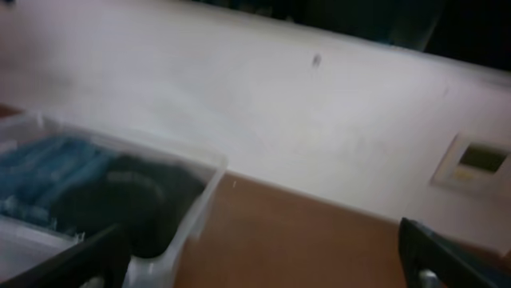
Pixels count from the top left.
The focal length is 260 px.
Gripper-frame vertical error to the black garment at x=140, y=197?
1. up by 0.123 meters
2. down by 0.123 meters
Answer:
2
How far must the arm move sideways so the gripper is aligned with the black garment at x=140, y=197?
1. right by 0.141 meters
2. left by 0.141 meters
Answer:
2
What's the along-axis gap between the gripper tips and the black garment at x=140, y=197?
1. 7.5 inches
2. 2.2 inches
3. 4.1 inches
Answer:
1
